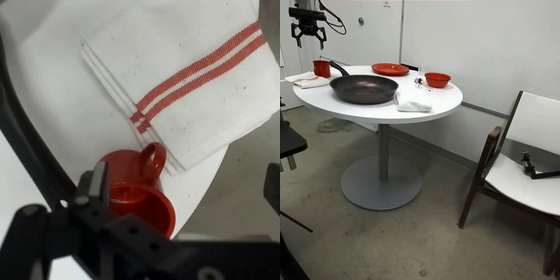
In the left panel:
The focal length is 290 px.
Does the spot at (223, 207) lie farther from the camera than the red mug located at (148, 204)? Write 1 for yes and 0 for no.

1

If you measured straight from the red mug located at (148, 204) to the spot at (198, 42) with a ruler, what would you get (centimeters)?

16.8 centimeters

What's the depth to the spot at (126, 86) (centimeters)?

28.2 centimeters

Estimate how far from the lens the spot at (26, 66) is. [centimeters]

28.6 centimeters

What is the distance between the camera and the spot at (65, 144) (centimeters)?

31.9 centimeters

